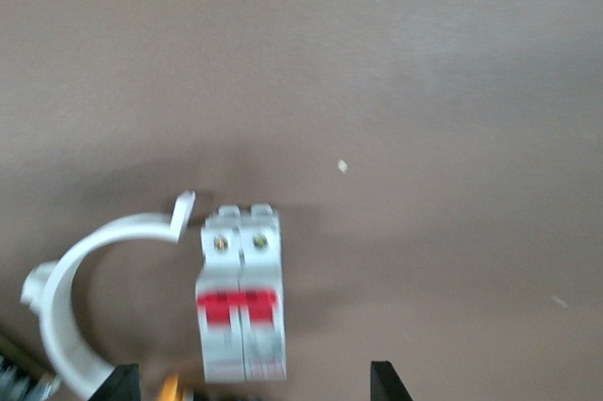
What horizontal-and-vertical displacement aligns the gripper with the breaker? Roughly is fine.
1cm to the left, 4cm up

